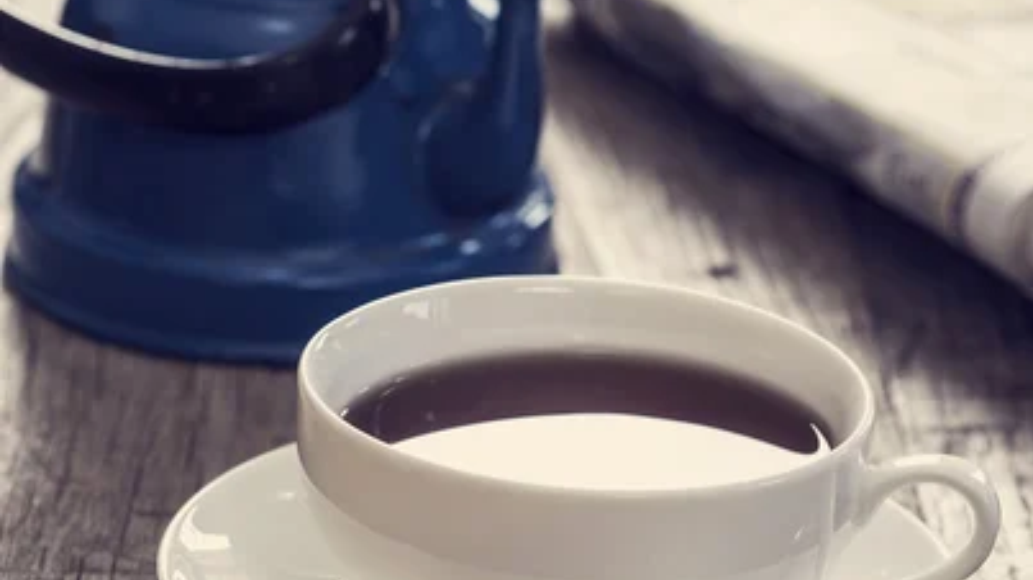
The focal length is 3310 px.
> Work out how far the dark tea liquid is from the camera's viewpoint. (Unit: millimetres) Reply in plain English.
The dark tea liquid has a depth from the camera of 598mm.
> Give an estimate of the distance between the kettle spout near <503, 93> and the dark tea liquid near <590, 419>. (Unit: millimetres) Reply in plain English.
Between the kettle spout near <503, 93> and the dark tea liquid near <590, 419>, the distance is 153mm.
> How long is the dark tea liquid in actual size, in millimetres? Reply in plain English.
Lengthwise, the dark tea liquid comes in at around 87mm.
> Depth reading at the kettle spout, in millimetres? Reply in plain English.
In this image, the depth of the kettle spout is roughly 731mm.
